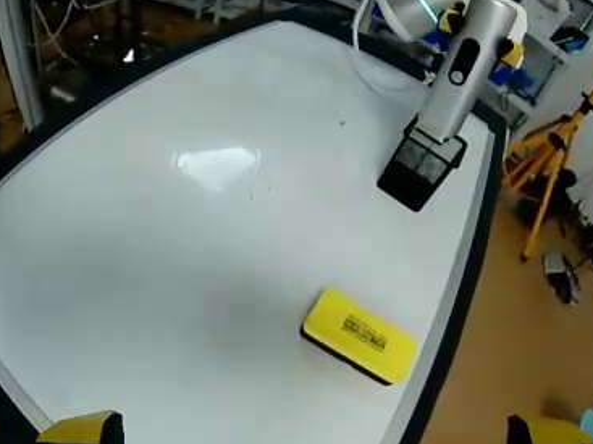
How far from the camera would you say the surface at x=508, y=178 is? ~182.0 centimeters
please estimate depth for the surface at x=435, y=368 ~31.8 centimeters
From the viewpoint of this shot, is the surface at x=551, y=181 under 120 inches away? yes
